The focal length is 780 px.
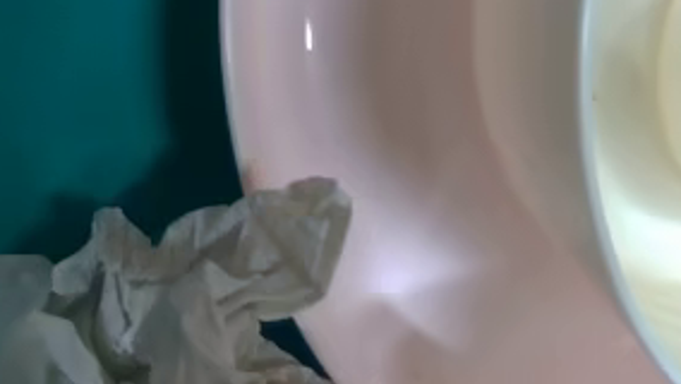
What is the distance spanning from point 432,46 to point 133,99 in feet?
0.152

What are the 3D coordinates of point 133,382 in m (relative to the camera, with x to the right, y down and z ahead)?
(-0.029, 0.027, 0.105)

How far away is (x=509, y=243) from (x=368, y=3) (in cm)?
4.8

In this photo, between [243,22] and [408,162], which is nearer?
[243,22]

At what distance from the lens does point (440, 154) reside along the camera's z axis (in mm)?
129

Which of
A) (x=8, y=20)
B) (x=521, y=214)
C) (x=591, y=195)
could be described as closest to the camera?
(x=591, y=195)

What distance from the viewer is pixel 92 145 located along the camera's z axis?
0.119 m

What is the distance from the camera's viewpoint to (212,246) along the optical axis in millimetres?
100

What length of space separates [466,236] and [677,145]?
36 millimetres

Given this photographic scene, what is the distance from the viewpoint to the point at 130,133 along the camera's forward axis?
0.120 meters

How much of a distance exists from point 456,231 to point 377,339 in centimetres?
2.3

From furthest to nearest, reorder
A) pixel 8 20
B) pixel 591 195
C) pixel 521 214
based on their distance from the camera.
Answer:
pixel 521 214 > pixel 8 20 > pixel 591 195

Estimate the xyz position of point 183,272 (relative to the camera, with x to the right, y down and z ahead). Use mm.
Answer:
(-21, 10, 100)

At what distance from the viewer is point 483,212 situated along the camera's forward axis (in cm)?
13.5

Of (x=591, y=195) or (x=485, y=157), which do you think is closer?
(x=591, y=195)

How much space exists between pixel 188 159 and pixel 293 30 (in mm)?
28

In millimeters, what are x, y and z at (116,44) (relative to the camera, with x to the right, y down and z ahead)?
(-34, -22, 117)

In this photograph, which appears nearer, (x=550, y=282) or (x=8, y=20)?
(x=8, y=20)

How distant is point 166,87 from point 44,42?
1.9 centimetres

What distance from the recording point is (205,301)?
0.096 metres

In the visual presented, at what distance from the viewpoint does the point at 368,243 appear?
12.6cm

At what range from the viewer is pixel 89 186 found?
120 mm

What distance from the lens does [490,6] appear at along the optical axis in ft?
0.399
